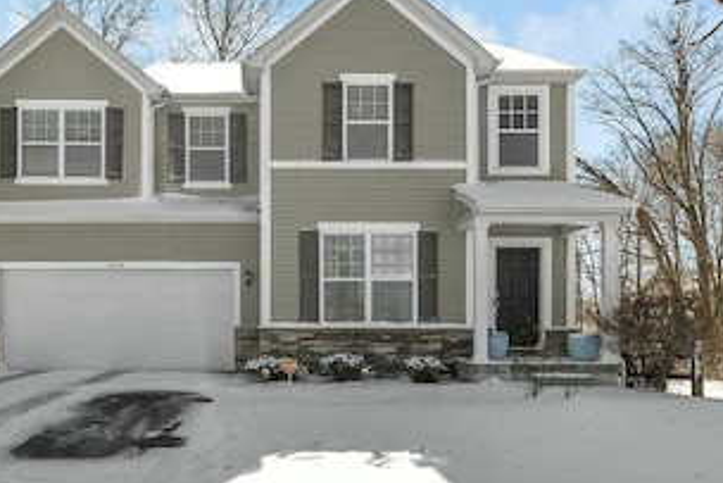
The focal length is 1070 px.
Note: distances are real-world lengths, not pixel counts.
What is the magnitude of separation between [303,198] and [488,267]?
3.41 meters

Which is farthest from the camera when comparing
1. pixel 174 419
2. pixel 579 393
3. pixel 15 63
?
pixel 15 63

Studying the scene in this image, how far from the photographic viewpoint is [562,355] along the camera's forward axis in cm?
1874

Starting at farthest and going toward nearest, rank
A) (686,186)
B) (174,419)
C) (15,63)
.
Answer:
1. (686,186)
2. (15,63)
3. (174,419)

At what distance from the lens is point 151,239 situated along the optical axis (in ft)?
62.3

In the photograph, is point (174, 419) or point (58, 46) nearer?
point (174, 419)

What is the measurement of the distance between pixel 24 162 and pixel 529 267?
9311mm

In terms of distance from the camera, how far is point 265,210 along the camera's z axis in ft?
60.7

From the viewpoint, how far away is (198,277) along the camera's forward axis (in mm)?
19210

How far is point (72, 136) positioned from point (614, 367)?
401 inches

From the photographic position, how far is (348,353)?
1836 centimetres

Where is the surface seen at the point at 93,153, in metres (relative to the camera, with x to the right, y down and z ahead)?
(-4.92, -1.61, 19.36)

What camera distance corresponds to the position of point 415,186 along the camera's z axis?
18.7 m

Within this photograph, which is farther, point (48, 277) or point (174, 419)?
point (48, 277)

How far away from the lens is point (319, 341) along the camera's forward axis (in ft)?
60.5

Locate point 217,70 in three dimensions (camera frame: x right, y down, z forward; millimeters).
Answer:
(-2997, -3567, 22057)

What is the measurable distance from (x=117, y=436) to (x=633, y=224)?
22.7m

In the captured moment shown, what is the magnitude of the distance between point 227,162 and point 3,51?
15.0ft

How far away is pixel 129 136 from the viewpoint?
19308mm

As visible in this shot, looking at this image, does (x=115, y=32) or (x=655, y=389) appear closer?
(x=655, y=389)

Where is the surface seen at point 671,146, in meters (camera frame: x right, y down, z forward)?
(8.57, -2.68, 30.71)

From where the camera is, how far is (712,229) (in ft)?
104

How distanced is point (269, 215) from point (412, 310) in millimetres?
2920
